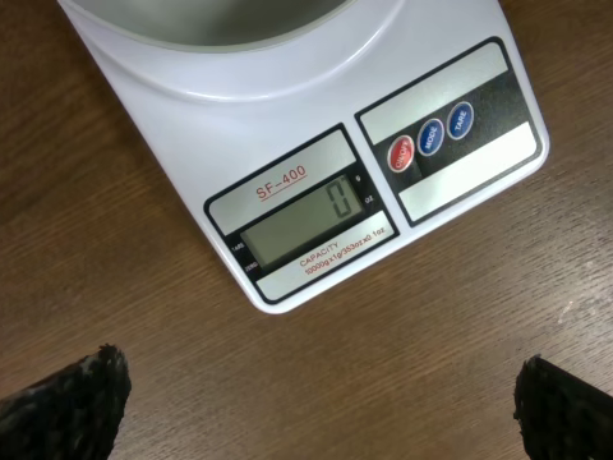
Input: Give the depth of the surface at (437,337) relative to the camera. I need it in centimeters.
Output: 20.9 centimeters
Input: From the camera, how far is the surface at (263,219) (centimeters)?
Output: 17.9 centimeters
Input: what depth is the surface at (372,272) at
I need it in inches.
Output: 8.0 inches
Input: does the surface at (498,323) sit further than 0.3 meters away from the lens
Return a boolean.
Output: False
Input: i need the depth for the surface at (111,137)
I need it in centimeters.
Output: 19.5 centimeters
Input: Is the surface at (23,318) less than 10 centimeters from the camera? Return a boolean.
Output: False
